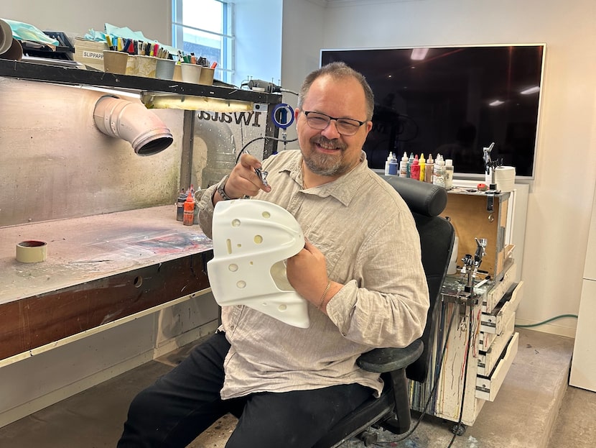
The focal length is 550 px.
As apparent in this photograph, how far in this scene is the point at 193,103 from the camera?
2.17m

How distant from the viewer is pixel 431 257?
1627 millimetres

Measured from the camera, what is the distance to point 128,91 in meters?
2.02

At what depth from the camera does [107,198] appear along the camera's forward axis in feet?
8.04

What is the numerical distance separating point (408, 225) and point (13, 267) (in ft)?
3.84

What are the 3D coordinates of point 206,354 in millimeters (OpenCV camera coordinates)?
(-267, 379, 1598)

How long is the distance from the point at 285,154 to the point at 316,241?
0.41 metres

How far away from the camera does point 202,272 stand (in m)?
1.98

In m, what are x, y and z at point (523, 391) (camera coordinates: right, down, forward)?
(1.13, 0.84, 2.74)

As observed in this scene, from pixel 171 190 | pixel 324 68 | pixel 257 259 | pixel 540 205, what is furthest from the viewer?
pixel 540 205

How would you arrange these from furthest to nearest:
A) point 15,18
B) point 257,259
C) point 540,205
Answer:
point 540,205, point 15,18, point 257,259

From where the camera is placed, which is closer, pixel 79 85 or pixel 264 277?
pixel 264 277

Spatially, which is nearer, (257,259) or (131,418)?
(257,259)

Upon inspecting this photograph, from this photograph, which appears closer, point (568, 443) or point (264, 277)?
point (264, 277)

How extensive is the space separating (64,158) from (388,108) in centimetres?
230

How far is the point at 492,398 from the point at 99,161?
6.26 ft

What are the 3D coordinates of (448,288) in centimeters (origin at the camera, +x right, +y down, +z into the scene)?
(59, 25, 216)

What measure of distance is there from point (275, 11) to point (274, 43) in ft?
0.66

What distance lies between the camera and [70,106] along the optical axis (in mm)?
2207

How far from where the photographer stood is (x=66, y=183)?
7.45 ft

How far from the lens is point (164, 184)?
2701 mm

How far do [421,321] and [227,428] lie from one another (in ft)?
4.17

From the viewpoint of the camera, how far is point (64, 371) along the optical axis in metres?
2.41
